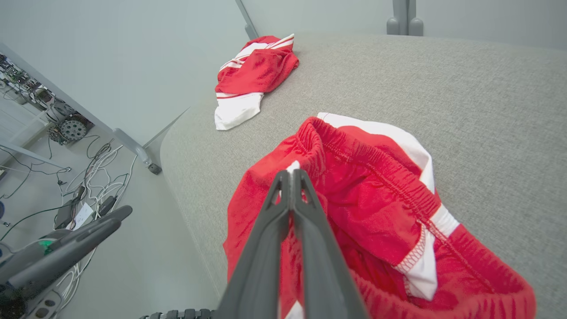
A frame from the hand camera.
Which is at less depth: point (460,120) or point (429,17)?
point (460,120)
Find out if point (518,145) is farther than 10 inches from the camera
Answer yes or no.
no
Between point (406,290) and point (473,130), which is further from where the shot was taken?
point (473,130)
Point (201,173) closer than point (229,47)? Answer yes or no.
yes
